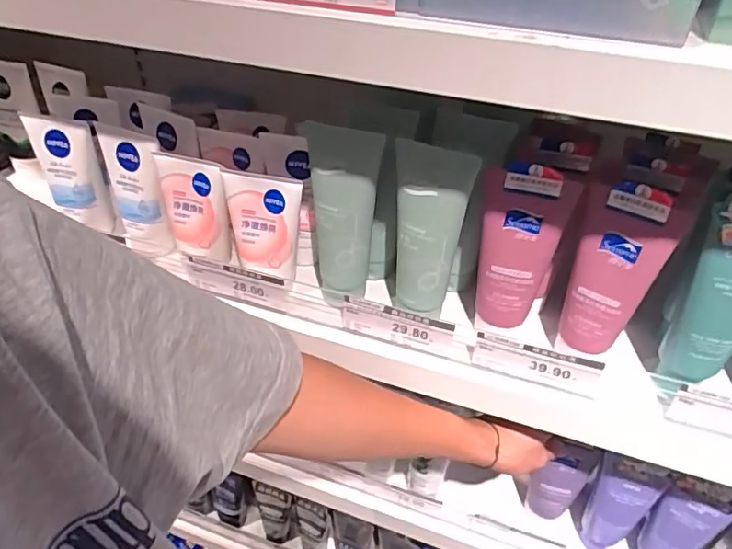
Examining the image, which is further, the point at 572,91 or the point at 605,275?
the point at 605,275

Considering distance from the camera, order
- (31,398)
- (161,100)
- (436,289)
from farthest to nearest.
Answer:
(161,100)
(436,289)
(31,398)

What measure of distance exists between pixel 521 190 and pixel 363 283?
16.8cm

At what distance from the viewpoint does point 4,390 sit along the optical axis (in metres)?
0.184

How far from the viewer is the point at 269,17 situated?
0.330 meters

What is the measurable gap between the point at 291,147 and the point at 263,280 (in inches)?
4.83

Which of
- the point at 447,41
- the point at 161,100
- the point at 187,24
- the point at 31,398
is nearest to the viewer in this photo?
the point at 31,398

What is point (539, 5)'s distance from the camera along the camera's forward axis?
0.292 m

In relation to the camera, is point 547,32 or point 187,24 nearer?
point 547,32

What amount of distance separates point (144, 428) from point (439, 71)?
9.32 inches

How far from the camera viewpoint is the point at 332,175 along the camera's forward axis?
1.479 ft

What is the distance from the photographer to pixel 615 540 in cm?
59.9

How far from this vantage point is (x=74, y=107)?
570 mm

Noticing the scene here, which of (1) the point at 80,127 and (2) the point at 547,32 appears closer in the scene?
(2) the point at 547,32

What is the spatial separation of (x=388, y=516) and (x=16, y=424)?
1.794ft

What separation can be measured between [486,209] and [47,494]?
34.6cm

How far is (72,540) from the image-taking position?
0.214 metres

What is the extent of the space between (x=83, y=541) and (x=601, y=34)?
0.334 meters

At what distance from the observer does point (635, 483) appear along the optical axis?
21.72 inches

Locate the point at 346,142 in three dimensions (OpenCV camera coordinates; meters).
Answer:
(-0.016, -0.104, 0.440)

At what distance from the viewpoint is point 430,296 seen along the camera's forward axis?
0.489m

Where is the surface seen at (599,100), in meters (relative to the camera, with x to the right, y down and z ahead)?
(0.120, -0.090, 0.292)

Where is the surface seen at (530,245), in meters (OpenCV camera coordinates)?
(0.128, -0.023, 0.441)
